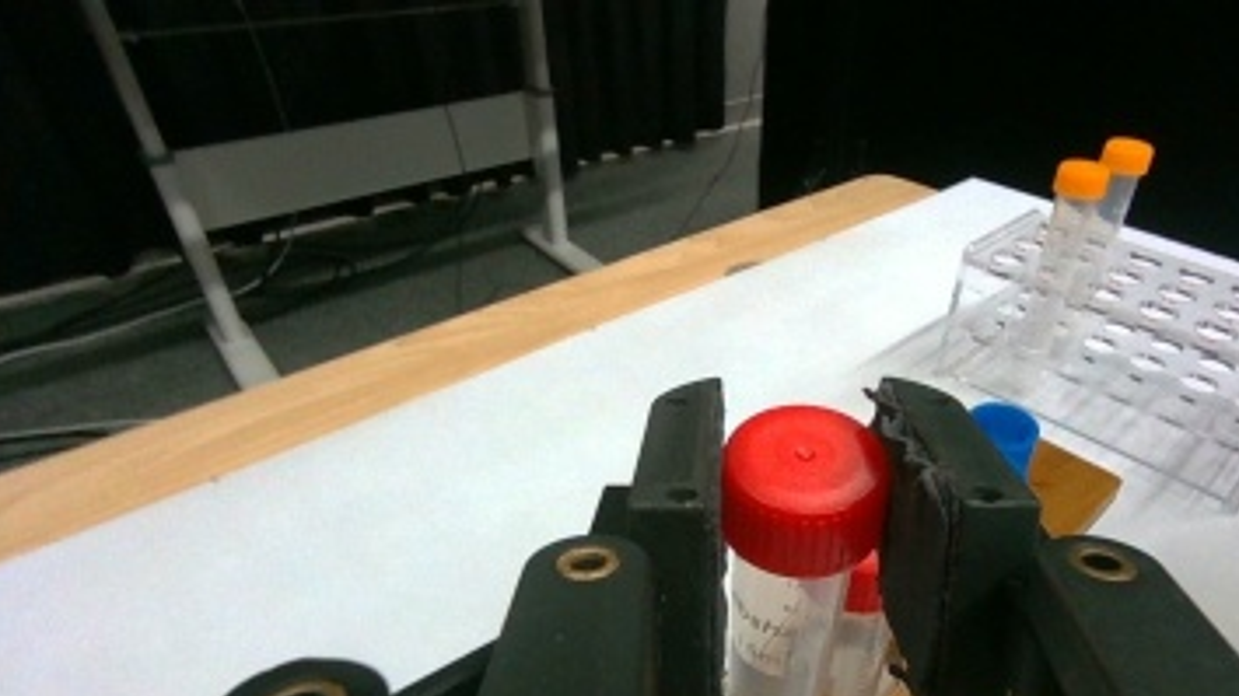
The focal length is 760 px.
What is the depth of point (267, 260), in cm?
178.0
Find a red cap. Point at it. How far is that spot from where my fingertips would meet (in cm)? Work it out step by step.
Where the fingertips would meet: pixel (792, 471), depth ≈ 11.4 cm
Red cap: pixel (803, 459), depth ≈ 9.0 cm
Forward = object depth − fingertip depth = 9.0 − 11.4 = -2.4 cm
Right of the fingertips ≈ -0.1 cm
Down from the fingertips ≈ -0.3 cm
Total distance = √(forward² + right² + down²) = √((-2.4)² + (-0.1)² + (-0.3)²) = 2.4 cm
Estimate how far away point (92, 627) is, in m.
0.27
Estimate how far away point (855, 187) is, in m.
0.69
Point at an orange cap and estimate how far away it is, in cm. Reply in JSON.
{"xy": [1128, 155], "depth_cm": 35.0}
